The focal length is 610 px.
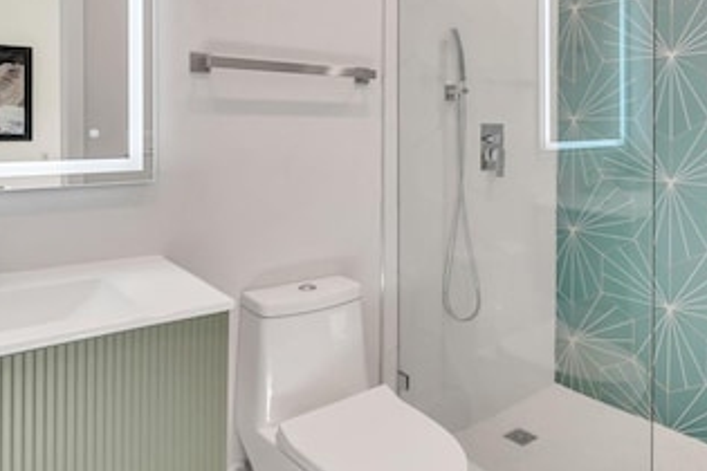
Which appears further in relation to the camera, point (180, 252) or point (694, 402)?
point (694, 402)

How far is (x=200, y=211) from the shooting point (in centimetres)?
172

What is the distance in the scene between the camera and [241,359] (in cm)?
180

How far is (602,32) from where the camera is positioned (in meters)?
1.58

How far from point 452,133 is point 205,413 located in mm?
1103

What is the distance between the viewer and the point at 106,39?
1526mm

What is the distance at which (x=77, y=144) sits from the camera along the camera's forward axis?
1.54 metres

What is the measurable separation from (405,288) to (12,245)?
3.92 feet

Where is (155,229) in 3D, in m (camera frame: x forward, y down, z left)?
(1.67, -0.03, 0.51)

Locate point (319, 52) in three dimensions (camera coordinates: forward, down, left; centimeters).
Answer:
(185, -58, 10)

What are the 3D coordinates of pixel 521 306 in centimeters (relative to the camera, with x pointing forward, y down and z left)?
(199, 22, -55)

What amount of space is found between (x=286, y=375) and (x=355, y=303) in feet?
0.92

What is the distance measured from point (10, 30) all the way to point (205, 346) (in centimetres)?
87

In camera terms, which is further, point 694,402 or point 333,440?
point 694,402

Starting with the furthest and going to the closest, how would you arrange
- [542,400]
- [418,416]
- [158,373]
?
[542,400]
[418,416]
[158,373]

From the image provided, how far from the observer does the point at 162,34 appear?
1.58 m

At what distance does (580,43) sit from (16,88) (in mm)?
1459

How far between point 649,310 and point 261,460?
1135mm

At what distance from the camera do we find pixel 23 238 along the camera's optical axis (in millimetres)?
1508

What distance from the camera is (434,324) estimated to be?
6.99 ft

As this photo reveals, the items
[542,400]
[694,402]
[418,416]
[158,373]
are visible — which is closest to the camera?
[158,373]

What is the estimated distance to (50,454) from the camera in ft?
4.24

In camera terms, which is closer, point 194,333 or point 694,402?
point 194,333
